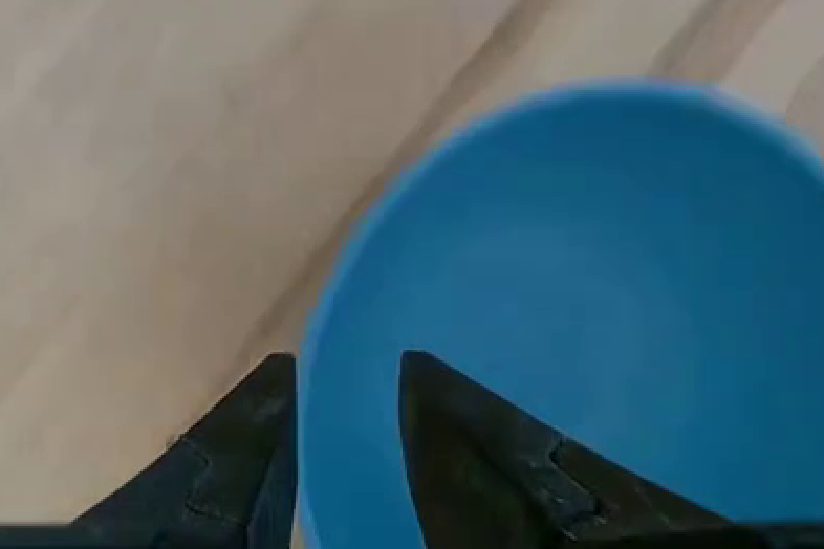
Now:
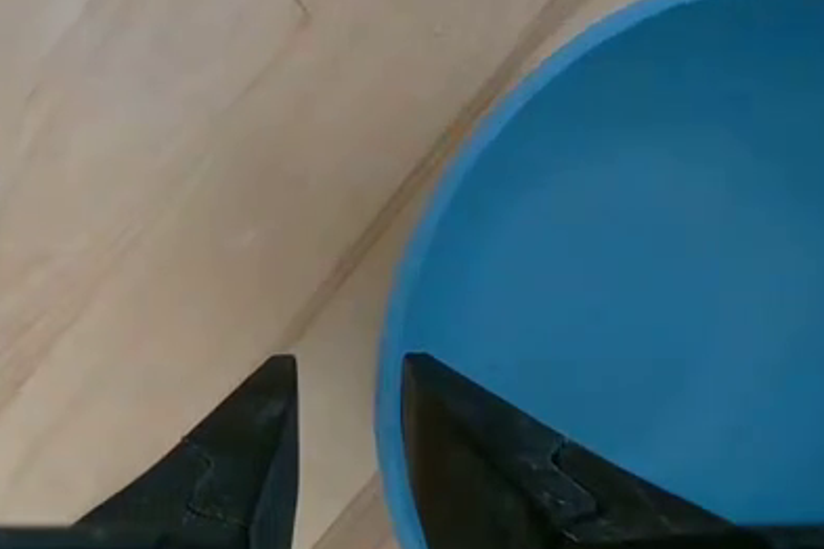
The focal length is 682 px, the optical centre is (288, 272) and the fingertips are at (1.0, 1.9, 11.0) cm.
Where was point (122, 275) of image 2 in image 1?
[60, 333]
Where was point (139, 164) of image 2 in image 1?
[78, 230]
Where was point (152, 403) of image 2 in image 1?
[87, 453]
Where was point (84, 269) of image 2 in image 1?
[25, 327]
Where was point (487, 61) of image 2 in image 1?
[388, 143]
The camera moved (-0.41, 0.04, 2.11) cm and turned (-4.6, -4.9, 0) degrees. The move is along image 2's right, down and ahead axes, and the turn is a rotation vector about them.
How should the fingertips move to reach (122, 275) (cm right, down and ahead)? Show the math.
In image 1: (60, 333)
Lens distortion: small
With the camera's turn undone = (60, 333) rotated by (4.6, 4.9, 0) degrees = (124, 277)
Shift in x = 124 - 122 = 2 px, too small to triangulate
Estimated depth ≈ 18.0 cm
Right of the camera = (x - centre x) × depth / focal length = (122 - 288) × 18.0 / 682 = -4.4 cm
Down from the camera = (y - centre y) × depth / focal length = (275 - 272) × 18.0 / 682 = 0.1 cm
Offset = (right, down, depth) - fingertips = (-4.4, 0.1, 18.0) - (1.0, 1.9, 11.0) = (-5.4, -1.8, 7.0) cm
Is that point where the fingertips would close? no
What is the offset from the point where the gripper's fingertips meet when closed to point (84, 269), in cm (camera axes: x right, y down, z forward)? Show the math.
In image 1: (25, 327)
Lens distortion: small
With the camera's turn undone = (25, 327) rotated by (4.6, 4.9, 0) degrees = (91, 271)
Shift in x = 91 - 84 = 7 px, too small to triangulate
Estimated depth ≈ 17.9 cm
Right of the camera = (x - centre x) × depth / focal length = (84 - 288) × 17.9 / 682 = -5.4 cm
Down from the camera = (y - centre y) × depth / focal length = (269 - 272) × 17.9 / 682 = -0.1 cm
Offset = (right, down, depth) - fingertips = (-5.4, -0.1, 17.9) - (1.0, 1.9, 11.0) = (-6.4, -2.0, 6.9) cm
Is that point where the fingertips would close? no
